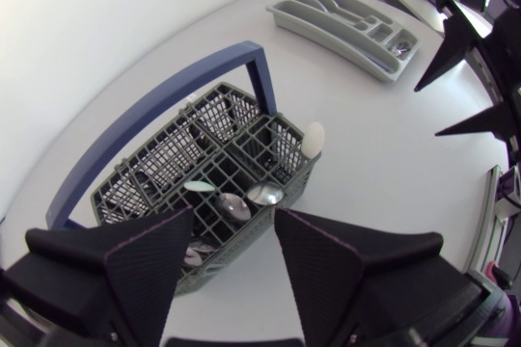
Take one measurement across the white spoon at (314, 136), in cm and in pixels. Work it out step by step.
Actual span ≈ 3.2 cm
Edges: (307, 157), (320, 122)
Span in pixels = √((320 - 307)² + (157 - 122)²) = 37 px
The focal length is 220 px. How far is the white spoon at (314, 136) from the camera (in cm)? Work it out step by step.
Depth = focal length × actual span / span in pixels = 220 × 3.2 / 37 = 19.0 cm
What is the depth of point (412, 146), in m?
0.290
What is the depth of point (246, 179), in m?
0.197
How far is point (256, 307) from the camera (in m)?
0.235
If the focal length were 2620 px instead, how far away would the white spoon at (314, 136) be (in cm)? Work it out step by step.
Depth = focal length × actual span / span in pixels = 2620 × 3.2 / 37 = 226.6 cm
